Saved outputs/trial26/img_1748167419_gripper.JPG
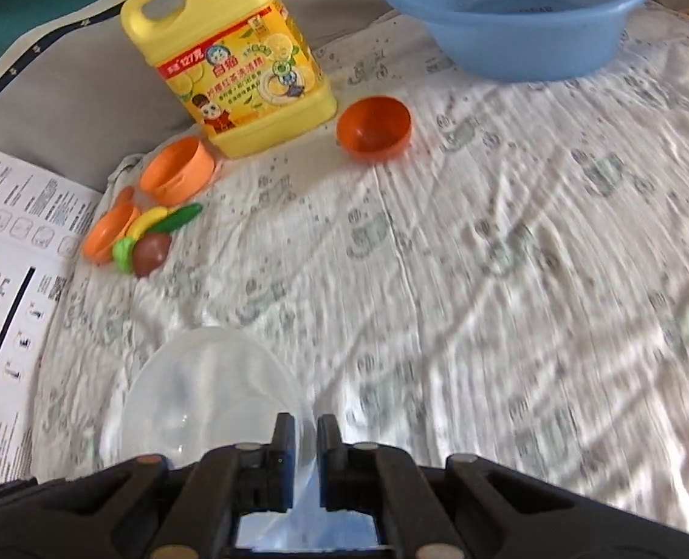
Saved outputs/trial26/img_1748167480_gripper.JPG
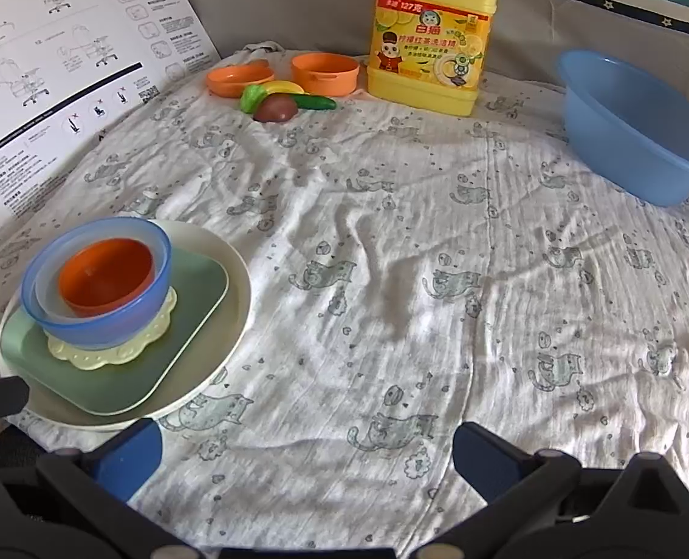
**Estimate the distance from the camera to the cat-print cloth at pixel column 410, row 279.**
33.2 cm.

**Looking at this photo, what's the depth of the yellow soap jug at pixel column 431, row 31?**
48.8 cm.

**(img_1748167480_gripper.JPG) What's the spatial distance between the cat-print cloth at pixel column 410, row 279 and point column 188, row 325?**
16.1 cm.

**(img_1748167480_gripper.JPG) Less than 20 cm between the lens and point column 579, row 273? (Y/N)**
N.

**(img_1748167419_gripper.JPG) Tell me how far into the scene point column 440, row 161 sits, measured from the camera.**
36.5 cm.

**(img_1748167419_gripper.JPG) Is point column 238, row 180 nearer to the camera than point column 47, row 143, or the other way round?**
Point column 238, row 180.

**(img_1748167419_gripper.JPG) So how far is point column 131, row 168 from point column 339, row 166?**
39.6 cm.

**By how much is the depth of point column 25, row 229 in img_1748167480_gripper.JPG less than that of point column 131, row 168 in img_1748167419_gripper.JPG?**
26.1 cm.

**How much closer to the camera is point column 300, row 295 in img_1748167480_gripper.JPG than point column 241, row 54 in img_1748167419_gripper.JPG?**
7.7 cm.

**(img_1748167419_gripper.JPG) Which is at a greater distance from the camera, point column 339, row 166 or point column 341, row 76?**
Point column 341, row 76.

